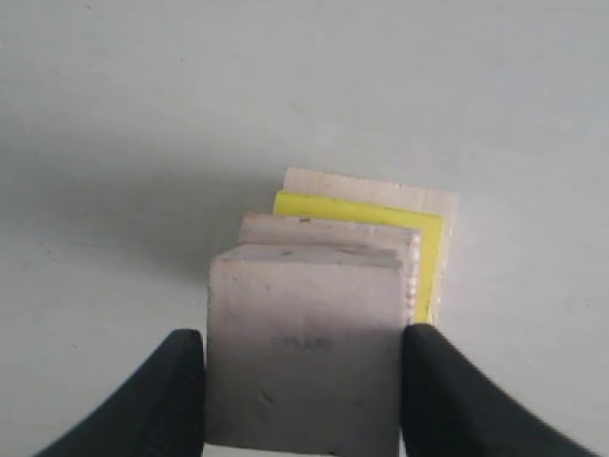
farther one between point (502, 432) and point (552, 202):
point (552, 202)
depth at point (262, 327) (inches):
4.4
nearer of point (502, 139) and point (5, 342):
point (502, 139)
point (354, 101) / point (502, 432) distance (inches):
11.4
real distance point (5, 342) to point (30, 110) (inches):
6.1
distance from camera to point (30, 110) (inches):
15.3
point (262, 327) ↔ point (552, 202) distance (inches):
10.3
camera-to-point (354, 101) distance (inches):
13.7
